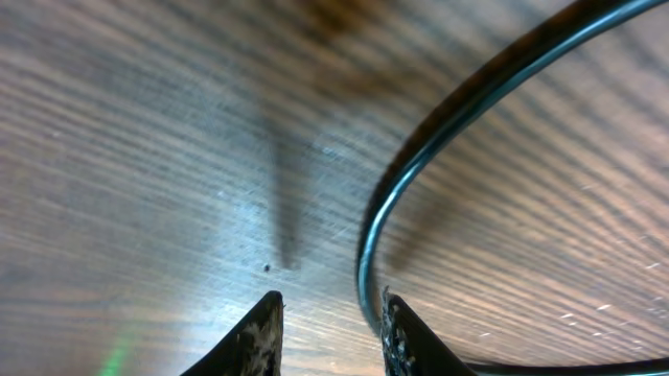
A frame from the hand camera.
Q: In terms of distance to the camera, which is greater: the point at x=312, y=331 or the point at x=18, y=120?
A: The point at x=312, y=331
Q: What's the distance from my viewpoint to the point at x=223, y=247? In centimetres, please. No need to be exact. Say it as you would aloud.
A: Ten centimetres
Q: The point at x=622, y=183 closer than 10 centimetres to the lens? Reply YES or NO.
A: YES
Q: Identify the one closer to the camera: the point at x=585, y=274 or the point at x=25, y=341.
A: The point at x=585, y=274
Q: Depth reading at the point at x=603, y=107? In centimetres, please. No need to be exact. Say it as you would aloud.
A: Six centimetres
